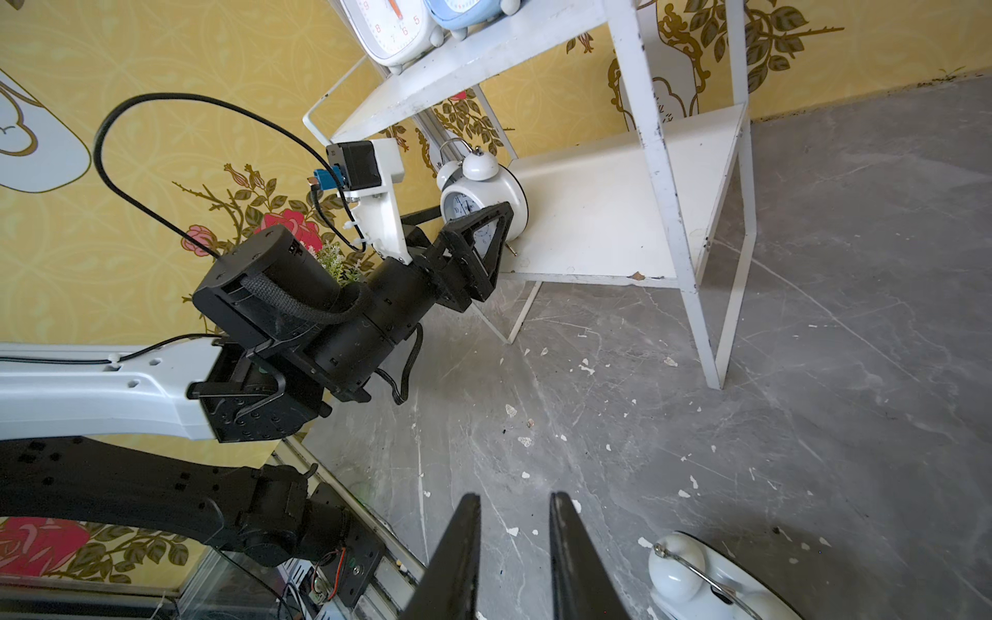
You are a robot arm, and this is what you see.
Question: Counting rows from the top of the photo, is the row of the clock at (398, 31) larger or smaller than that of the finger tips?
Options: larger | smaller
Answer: smaller

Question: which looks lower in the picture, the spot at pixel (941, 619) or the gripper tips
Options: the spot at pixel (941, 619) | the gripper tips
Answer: the spot at pixel (941, 619)

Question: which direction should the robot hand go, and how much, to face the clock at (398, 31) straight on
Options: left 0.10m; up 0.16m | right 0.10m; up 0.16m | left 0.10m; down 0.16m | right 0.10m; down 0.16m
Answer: left 0.10m; up 0.16m

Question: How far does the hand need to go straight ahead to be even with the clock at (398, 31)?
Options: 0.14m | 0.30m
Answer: 0.30m

